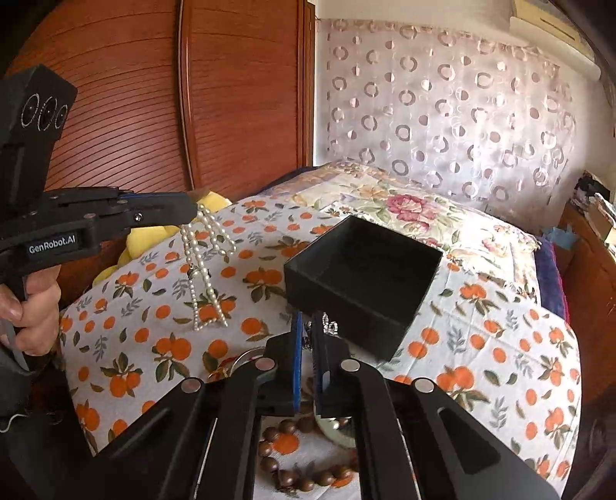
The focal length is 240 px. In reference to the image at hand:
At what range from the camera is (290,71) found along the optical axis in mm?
958

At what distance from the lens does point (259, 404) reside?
65 millimetres

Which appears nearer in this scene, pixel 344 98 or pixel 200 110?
pixel 200 110

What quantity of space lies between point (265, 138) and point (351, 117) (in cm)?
124.0

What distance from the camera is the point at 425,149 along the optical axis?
165.3 cm

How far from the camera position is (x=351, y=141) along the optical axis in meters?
2.004

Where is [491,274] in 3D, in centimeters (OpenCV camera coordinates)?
(67.2, 5.4, 67.0)

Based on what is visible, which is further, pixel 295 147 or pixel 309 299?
pixel 295 147

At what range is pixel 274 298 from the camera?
0.864ft

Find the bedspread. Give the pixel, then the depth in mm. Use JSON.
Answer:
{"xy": [481, 346], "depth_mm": 197}

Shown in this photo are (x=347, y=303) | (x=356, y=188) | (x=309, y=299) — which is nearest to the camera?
(x=347, y=303)

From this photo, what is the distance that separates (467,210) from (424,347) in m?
1.181

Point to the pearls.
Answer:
[201,266]

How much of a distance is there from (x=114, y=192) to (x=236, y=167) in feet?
3.115

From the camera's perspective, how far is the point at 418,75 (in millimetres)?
1312

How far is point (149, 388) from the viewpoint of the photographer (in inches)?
6.49

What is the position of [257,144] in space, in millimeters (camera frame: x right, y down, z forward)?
(-236, -554, 1025)

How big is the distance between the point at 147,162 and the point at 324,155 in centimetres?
189.0

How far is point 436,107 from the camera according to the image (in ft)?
4.572
